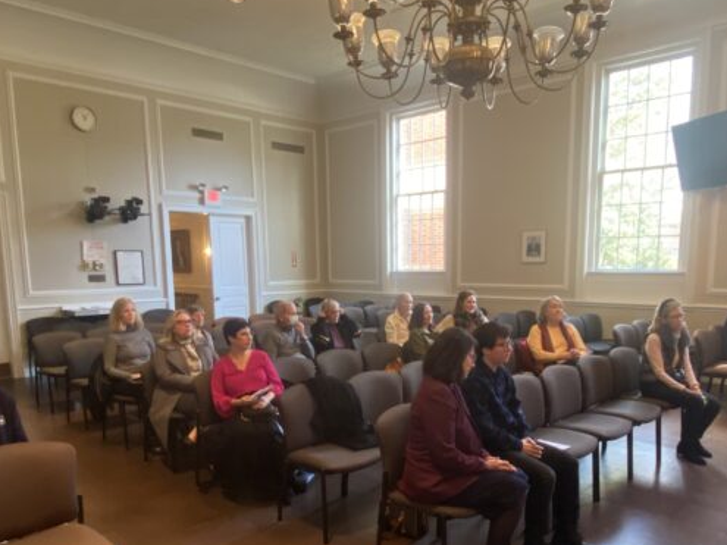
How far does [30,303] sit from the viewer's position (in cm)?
782

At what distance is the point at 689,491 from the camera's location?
12.3 ft

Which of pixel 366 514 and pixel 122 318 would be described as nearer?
pixel 366 514

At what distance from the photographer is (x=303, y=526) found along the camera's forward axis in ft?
11.2

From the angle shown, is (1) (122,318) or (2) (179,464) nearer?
(2) (179,464)

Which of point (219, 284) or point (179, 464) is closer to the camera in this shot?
point (179, 464)

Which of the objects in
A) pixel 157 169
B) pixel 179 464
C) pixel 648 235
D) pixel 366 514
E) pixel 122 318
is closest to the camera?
pixel 366 514

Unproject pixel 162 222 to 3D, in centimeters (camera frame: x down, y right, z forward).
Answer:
(-63, -285, 907)

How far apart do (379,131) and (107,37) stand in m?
4.03

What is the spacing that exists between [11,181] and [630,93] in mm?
7568

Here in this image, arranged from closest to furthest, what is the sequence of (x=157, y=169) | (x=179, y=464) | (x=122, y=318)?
(x=179, y=464) < (x=122, y=318) < (x=157, y=169)

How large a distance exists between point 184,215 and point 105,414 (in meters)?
5.46

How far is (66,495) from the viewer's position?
7.97 ft

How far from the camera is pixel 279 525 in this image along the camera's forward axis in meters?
3.44

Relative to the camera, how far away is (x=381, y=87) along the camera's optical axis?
33.5ft

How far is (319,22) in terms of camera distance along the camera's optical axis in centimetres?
817

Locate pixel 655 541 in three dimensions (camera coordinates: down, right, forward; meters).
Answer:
(1.45, 1.57, 3.10)

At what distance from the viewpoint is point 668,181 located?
7443mm

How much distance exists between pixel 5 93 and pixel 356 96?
5048 mm

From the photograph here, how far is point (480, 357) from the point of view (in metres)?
3.11

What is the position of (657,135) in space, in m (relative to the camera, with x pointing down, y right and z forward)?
(-1.57, 3.52, 7.54)

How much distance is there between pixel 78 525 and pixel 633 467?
3603mm

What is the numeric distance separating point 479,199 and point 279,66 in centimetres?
379
